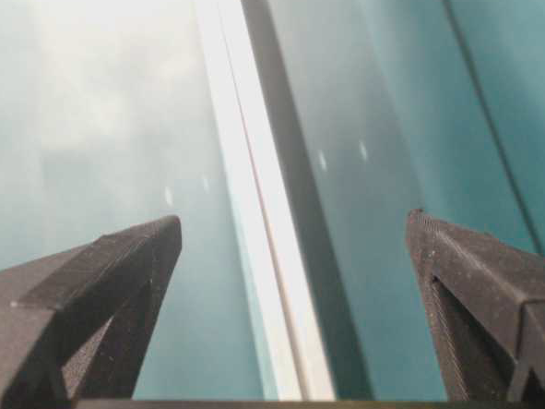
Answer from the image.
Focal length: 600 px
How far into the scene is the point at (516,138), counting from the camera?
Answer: Roughly 41.0 cm from the viewpoint.
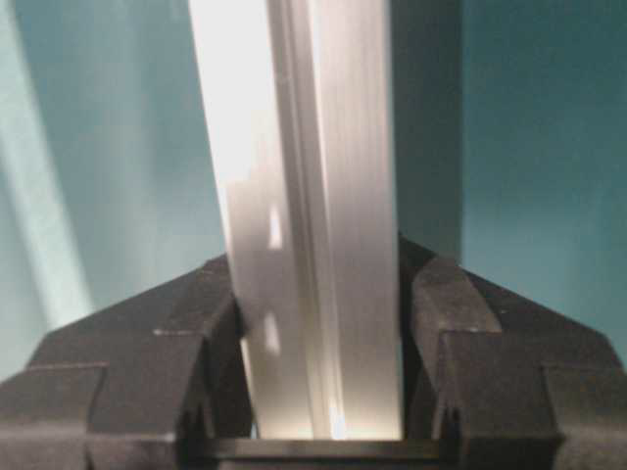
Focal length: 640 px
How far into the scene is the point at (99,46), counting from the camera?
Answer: Roughly 15.7 cm from the viewpoint.
